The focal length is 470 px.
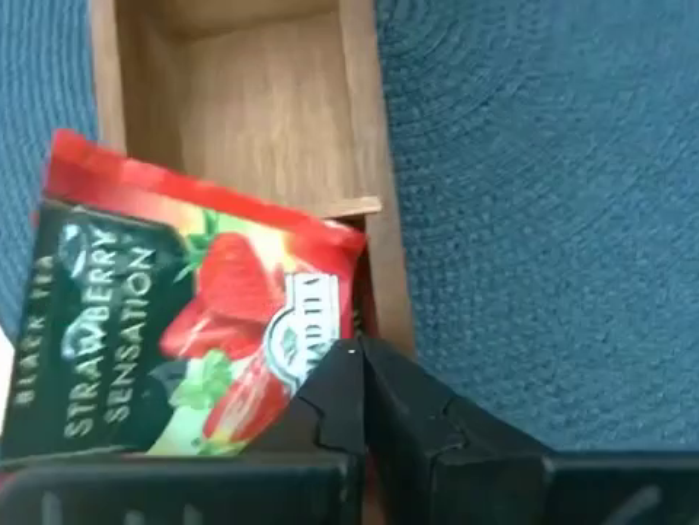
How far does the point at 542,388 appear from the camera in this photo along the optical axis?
0.153m

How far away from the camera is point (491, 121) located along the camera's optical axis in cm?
16.0

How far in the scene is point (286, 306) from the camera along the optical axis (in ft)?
0.322

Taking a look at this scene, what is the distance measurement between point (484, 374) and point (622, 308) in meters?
0.047

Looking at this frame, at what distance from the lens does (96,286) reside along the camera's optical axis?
0.084 meters

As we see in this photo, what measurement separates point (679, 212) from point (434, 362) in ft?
0.288

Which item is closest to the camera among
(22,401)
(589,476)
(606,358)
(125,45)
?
(589,476)

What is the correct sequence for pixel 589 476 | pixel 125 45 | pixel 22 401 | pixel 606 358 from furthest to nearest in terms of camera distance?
pixel 606 358 > pixel 125 45 > pixel 22 401 > pixel 589 476

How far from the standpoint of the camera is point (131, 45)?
0.114m

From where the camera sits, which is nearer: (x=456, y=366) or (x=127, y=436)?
(x=127, y=436)

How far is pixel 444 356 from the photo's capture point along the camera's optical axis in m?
0.157

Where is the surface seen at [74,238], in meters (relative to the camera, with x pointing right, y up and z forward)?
(-0.051, 0.004, 0.083)

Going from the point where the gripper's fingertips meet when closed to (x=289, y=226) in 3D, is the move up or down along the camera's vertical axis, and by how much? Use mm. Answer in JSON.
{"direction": "up", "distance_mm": 28}

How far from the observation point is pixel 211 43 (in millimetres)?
139

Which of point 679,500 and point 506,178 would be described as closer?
point 679,500

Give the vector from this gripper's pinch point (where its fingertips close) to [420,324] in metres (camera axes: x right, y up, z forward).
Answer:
(0.022, 0.000, 0.048)

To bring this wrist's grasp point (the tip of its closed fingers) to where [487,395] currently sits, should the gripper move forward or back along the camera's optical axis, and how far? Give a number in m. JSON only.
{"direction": "forward", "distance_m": 0.045}

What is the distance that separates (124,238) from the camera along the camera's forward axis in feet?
0.284

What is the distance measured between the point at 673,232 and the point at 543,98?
0.188ft

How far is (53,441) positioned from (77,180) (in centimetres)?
4.8

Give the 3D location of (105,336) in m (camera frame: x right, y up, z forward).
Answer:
(-0.046, -0.014, 0.084)

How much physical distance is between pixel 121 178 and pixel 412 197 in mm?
98

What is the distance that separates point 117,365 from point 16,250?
0.128 metres

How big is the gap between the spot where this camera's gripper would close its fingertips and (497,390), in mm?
67

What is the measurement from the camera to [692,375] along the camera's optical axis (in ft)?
0.489

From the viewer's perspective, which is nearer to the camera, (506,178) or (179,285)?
(179,285)

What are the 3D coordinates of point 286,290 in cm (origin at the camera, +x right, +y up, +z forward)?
(-1.3, -0.6, 9.8)
